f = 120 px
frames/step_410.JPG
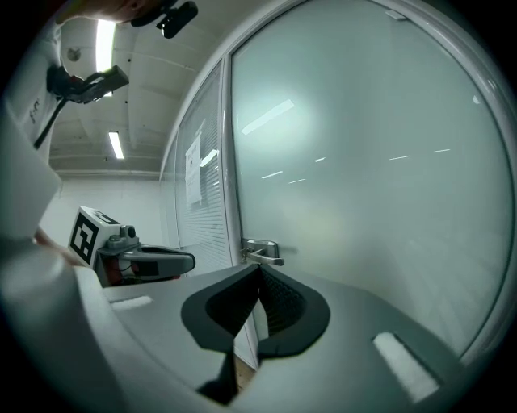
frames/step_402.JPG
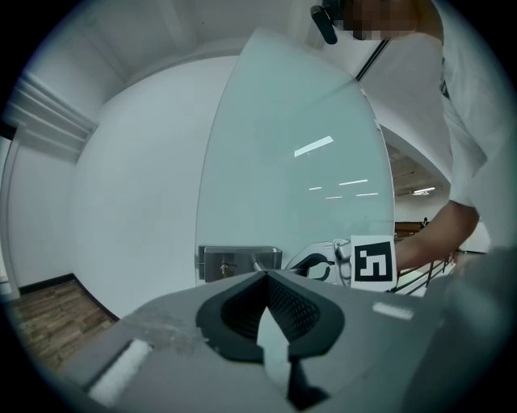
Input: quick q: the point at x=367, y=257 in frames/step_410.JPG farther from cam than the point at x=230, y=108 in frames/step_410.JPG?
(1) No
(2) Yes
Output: 1
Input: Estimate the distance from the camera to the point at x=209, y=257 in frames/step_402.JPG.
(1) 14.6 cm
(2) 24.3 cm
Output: 2
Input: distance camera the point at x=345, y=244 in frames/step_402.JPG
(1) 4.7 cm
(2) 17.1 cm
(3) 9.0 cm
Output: 2
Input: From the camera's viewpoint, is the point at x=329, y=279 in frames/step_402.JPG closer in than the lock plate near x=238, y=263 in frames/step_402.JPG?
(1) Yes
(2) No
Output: 1
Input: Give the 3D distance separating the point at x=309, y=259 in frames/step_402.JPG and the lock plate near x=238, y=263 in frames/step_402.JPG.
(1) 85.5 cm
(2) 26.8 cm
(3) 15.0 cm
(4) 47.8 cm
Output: 3
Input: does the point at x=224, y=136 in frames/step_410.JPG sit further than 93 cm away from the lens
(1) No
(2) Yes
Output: 1
